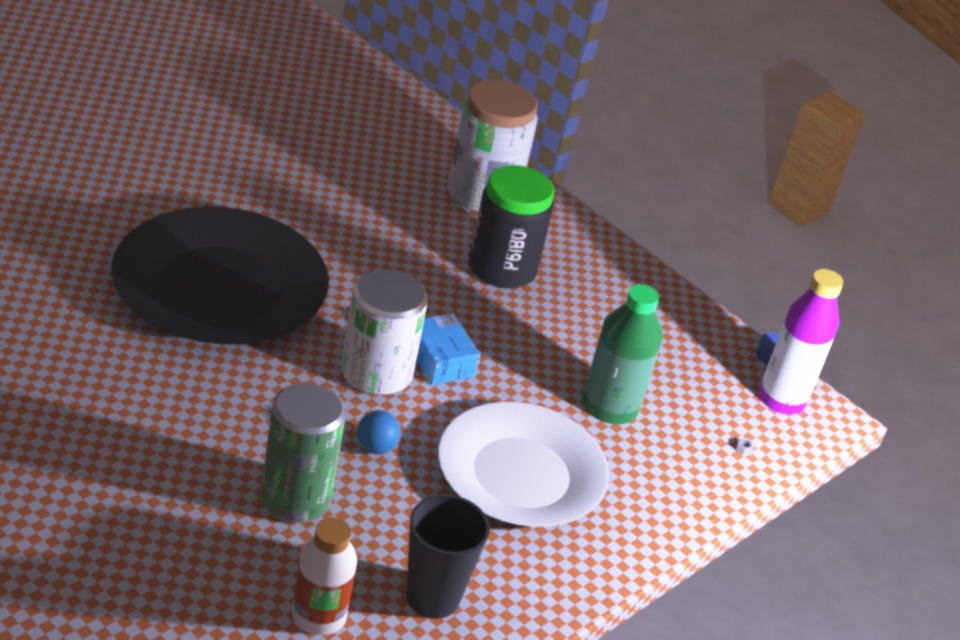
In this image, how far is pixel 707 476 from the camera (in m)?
1.734

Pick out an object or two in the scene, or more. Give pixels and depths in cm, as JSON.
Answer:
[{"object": "can", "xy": [302, 452], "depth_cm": 152.9}, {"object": "ball", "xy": [378, 432], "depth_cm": 164.9}]

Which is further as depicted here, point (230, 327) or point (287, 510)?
point (230, 327)

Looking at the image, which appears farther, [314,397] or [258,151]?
[258,151]

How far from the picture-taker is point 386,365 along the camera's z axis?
5.615ft

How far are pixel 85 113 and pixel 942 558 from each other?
173.5 centimetres

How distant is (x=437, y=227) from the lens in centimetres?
197.1

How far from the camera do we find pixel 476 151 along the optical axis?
1950 mm

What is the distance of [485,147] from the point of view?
1.942 m

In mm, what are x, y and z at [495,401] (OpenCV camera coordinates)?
(16, 83, 1765)

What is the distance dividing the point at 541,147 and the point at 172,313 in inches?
55.03

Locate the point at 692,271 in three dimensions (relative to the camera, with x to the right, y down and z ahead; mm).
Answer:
(433, -99, 3515)

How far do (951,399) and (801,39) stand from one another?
130.9 cm

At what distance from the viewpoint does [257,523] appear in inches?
62.37

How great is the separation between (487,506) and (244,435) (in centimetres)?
24.6

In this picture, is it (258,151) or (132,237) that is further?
(258,151)

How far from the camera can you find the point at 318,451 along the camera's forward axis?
1.532 metres

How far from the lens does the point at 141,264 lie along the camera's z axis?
1.816m
